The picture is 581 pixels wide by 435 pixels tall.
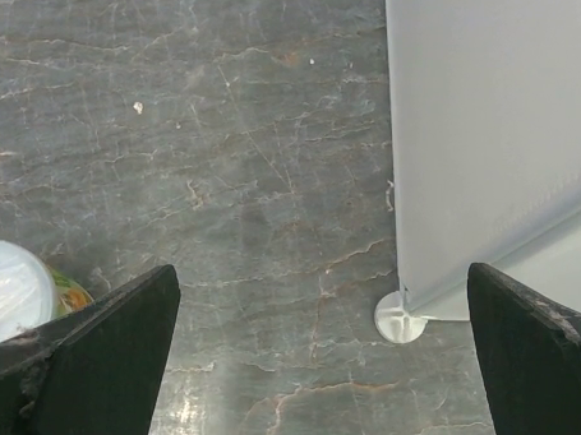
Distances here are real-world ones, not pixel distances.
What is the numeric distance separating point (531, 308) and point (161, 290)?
9.4cm

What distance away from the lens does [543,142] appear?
0.162 metres

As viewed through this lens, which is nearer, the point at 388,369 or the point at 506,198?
the point at 506,198

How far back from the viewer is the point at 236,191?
1.229 feet

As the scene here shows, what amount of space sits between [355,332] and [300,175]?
0.405 ft

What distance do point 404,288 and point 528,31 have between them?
7.96 inches

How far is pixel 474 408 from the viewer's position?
0.331 m

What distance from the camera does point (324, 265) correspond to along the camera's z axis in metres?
0.360

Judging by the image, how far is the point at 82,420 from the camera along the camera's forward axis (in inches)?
3.83

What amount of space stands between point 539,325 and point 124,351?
0.089 metres

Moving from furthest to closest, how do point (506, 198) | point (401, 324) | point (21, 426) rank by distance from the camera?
point (401, 324) > point (506, 198) > point (21, 426)

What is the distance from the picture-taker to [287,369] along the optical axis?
1.100 ft

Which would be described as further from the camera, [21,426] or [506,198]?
[506,198]

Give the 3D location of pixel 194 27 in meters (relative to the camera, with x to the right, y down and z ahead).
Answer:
(-0.080, -0.159, 0.420)

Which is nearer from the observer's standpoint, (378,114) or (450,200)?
(450,200)

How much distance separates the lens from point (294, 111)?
0.400 metres

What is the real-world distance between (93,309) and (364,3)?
0.405 meters

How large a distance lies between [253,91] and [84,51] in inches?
5.42

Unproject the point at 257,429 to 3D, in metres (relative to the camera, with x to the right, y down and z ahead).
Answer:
(-0.021, 0.136, 0.322)

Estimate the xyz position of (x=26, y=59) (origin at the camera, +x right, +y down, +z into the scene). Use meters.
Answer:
(-0.206, -0.124, 0.401)

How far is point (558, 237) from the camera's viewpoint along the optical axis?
159 millimetres

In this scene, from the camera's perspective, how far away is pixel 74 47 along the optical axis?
1.336 ft

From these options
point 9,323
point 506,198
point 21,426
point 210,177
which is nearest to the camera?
point 21,426
